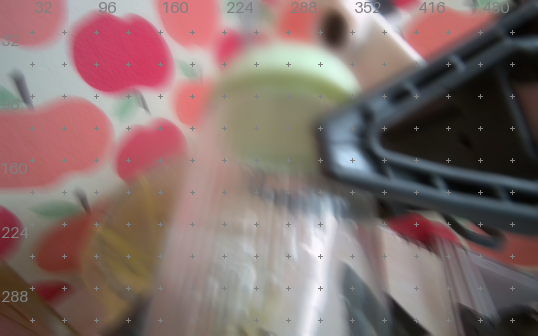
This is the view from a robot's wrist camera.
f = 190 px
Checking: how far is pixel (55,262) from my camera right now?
about 36.7 centimetres
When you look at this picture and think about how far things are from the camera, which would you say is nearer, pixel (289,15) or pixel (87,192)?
pixel (87,192)
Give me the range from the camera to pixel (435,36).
about 42.1 centimetres
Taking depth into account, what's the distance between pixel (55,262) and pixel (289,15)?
about 78.8 centimetres
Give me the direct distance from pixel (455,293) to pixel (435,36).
about 57.1 centimetres
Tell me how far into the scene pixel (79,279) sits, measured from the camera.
about 41.2 centimetres
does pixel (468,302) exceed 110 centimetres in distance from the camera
no
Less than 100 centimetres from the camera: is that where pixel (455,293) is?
yes
